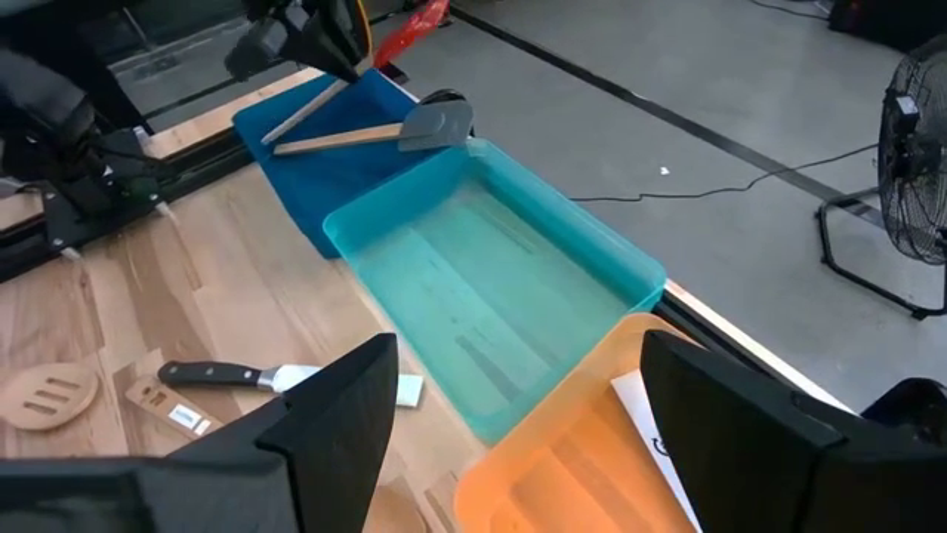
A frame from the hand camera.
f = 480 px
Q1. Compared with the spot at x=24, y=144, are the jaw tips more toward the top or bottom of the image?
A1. bottom

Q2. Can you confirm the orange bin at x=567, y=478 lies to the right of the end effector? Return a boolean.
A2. true

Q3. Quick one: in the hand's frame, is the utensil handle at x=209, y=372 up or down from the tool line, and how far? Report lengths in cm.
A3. down: 17.3 cm

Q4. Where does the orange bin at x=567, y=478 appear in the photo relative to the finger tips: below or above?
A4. below

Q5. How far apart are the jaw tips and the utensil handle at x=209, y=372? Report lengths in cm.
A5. 39.7 cm

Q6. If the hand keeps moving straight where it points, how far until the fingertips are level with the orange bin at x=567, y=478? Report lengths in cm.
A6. 16.7 cm

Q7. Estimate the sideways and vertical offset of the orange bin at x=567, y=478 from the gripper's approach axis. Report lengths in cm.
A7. right: 4.8 cm and down: 20.1 cm

